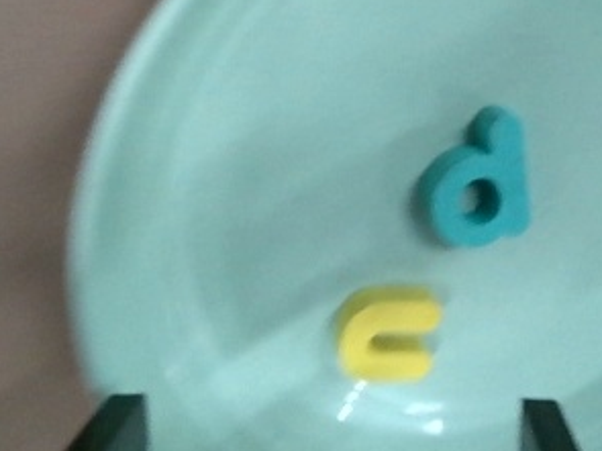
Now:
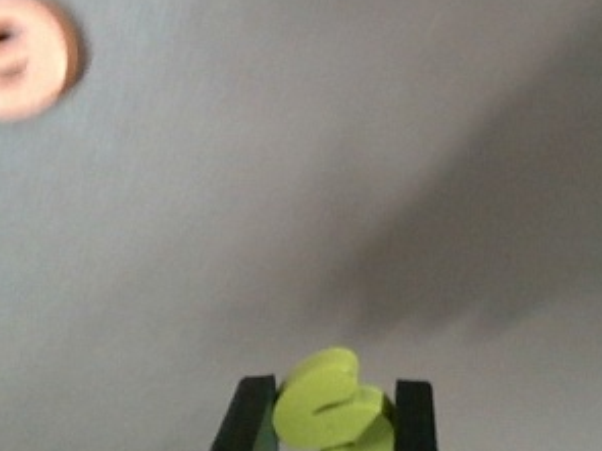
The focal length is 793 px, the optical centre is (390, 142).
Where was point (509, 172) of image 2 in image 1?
out of view
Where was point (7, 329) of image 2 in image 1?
out of view
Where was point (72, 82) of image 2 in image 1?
out of view
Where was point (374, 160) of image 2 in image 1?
out of view
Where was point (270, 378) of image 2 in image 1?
on the gripper
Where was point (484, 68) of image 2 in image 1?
out of view
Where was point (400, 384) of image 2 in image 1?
on the gripper
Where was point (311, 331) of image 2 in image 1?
out of view
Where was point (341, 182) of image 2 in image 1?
out of view
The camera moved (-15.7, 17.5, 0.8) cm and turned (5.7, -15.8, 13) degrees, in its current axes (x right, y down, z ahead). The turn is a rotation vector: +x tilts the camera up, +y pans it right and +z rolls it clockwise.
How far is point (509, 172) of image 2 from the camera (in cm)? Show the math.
Match in image 1: out of view, so can't triangulate
Depth ≈ 19.8 cm
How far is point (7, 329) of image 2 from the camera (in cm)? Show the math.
Match in image 1: out of view, so can't triangulate
Depth ≈ 19.9 cm
